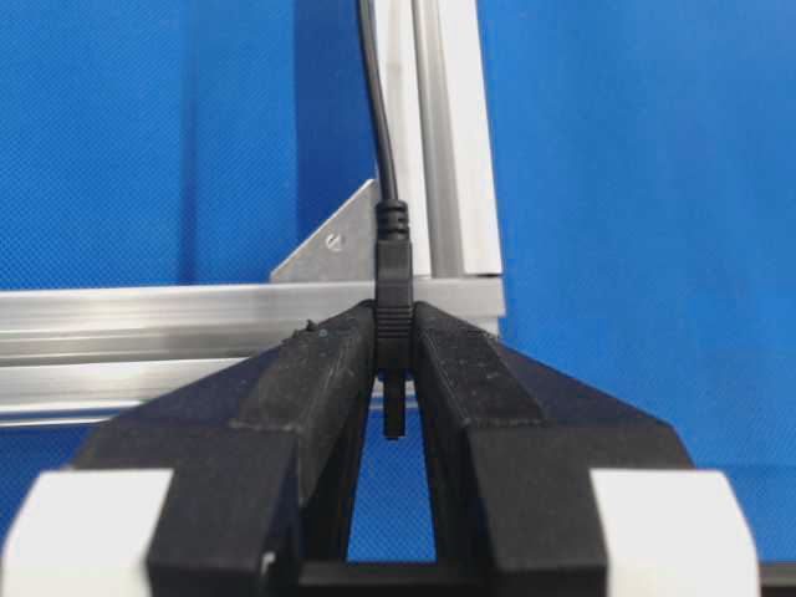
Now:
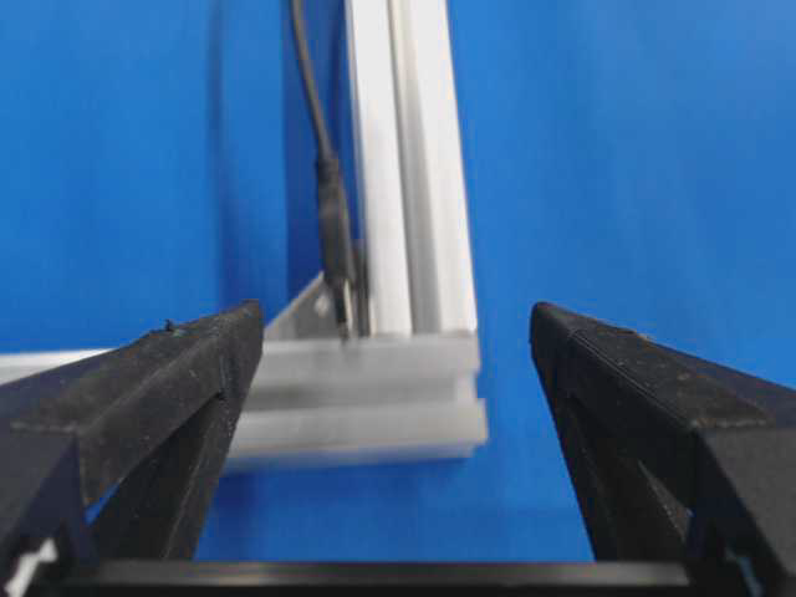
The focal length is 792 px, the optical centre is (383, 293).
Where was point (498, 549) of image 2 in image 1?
hidden
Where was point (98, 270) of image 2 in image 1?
[99, 203]
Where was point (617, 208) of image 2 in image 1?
[649, 150]
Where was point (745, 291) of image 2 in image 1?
[783, 240]
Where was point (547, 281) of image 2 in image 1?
[575, 225]
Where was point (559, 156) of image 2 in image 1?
[588, 94]
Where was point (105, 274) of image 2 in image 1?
[105, 207]
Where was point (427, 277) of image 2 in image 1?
[448, 215]
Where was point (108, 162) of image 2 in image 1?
[110, 90]
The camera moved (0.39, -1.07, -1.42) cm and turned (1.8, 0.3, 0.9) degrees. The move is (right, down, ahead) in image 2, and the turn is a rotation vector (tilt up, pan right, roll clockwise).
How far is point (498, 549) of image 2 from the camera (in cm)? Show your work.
Same point in image 1: hidden, so can't triangulate
Depth by eye ~ 22.9 cm
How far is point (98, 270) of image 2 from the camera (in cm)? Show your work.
Same point in image 1: (99, 203)
Lens distortion: small
With the camera's turn undone = (99, 203) rotated by (-1.8, -0.3, -0.9) degrees = (94, 232)
Parallax in y = 232 - 270 = -38 px
Pixels from centre = 232 - 293 = -61 px
Depth = (focal length * move down - pixels from centre * move ahead) / parallax = (792 * (-1.07) - (-61) * (-1.42)) / (-38) = (-847.44 - 86.62) / (-38) = -934.06 / (-38) = 24.6 cm
